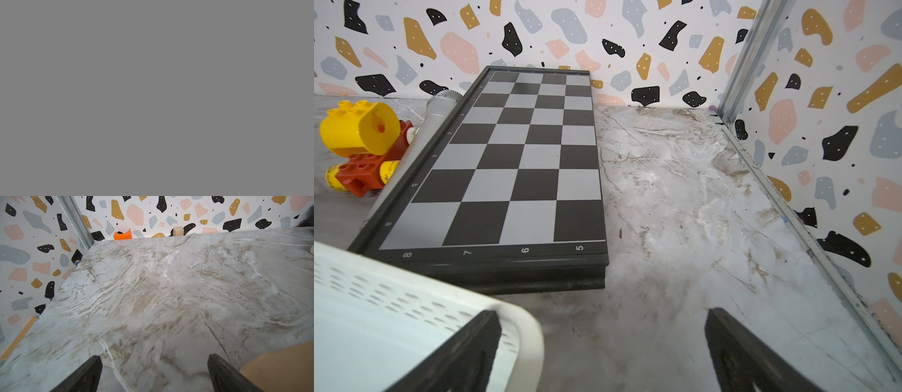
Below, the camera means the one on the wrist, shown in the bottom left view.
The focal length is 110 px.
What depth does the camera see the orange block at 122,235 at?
38.7 centimeters
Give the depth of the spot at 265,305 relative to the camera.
19.4 centimeters
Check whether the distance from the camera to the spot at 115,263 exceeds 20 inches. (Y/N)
N
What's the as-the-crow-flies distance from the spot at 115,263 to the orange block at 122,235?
14.1 centimeters
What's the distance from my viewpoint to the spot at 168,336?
17.8 centimeters
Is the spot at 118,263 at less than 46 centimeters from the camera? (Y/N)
Y
